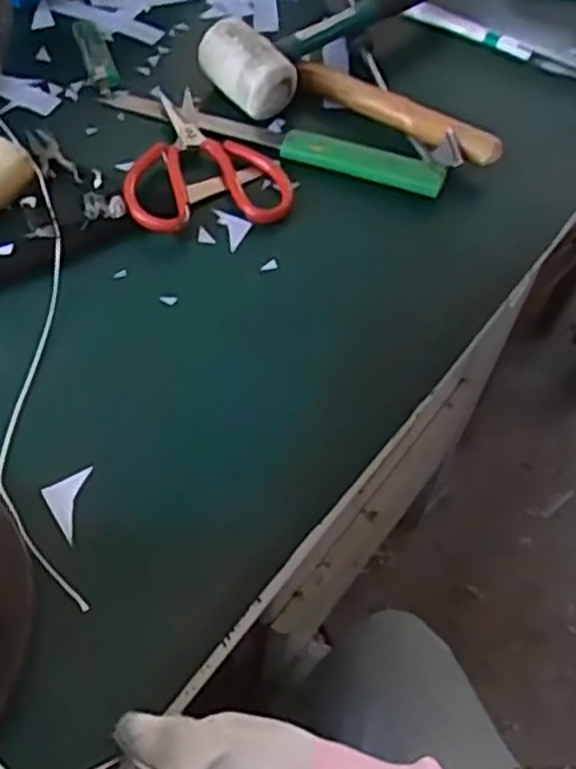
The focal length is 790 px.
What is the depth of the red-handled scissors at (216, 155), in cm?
56.3
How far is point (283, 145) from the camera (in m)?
0.566
